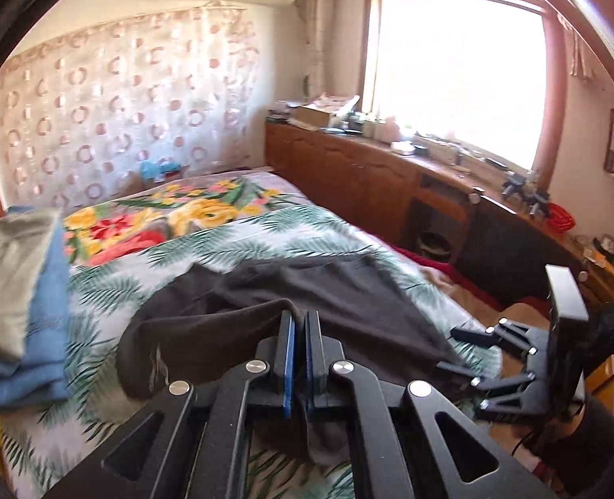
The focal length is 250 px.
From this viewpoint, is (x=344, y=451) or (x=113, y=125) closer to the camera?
(x=344, y=451)

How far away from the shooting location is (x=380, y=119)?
1.525 metres

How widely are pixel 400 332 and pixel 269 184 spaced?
1.123m

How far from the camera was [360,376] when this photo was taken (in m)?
0.069

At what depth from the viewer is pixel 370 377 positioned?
0.068 m

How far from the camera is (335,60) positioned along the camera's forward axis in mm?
1560

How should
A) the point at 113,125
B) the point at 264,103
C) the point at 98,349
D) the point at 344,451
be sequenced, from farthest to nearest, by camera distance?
the point at 264,103
the point at 113,125
the point at 98,349
the point at 344,451

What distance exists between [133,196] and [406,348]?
4.444 ft

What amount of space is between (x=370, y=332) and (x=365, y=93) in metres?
1.842

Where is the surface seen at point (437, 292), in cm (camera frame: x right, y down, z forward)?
(19.3, 6.2, 32.7)

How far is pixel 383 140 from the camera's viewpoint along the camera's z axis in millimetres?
1465

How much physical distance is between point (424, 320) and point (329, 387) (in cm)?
25.6

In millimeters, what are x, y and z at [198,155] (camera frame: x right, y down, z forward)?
(-849, -752, 1732)

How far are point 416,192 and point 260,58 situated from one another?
1.640 metres

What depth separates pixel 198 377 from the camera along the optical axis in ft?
0.592

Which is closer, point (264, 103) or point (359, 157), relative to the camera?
point (359, 157)

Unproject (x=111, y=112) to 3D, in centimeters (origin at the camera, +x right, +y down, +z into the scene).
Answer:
(-135.6, -98.4, 113.4)

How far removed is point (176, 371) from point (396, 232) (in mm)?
1361

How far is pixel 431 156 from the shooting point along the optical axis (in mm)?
1324

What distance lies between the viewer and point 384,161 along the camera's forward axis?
126.7cm

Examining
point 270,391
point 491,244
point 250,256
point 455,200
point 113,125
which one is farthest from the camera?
point 113,125

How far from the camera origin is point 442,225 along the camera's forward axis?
1.361 metres

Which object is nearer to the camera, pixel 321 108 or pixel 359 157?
pixel 359 157
